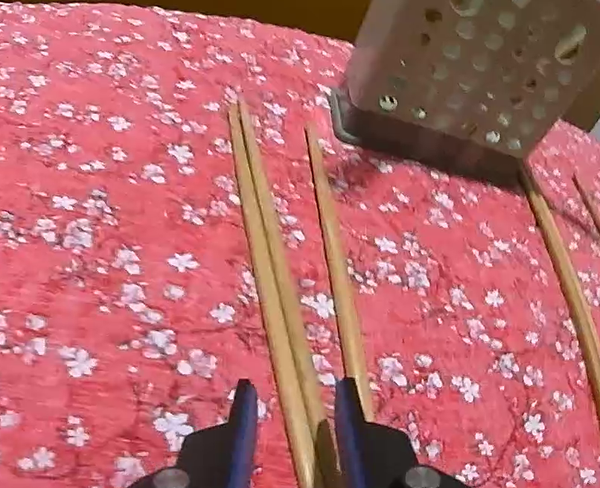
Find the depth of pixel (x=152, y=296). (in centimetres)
Its depth is about 15.6 cm.
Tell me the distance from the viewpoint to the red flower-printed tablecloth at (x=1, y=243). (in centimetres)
I'd estimate 15.0 cm.
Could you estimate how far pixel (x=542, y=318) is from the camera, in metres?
The depth is 0.207 m.
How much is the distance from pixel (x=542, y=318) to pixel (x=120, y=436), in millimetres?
Close to 198 mm.
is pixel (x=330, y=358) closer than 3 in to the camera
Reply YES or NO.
NO
